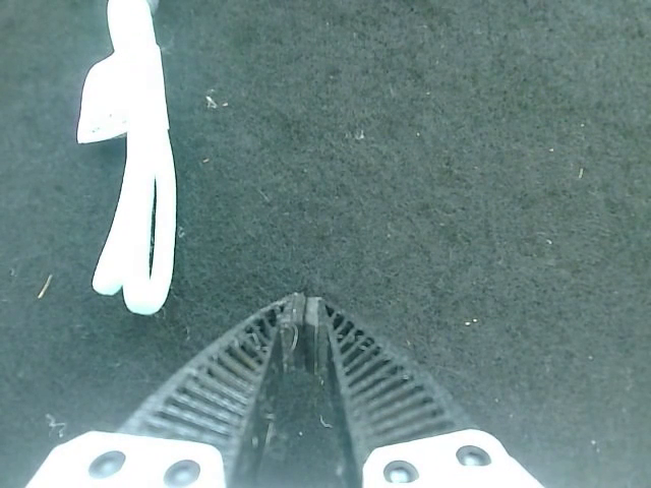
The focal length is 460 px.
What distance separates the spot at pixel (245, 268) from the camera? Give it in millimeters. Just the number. 153
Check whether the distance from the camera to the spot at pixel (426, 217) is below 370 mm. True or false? True
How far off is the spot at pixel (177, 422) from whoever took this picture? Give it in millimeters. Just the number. 85
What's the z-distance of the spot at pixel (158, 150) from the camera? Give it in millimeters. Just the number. 139
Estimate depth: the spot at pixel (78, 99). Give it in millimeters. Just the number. 168
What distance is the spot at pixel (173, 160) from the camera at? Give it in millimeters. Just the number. 161
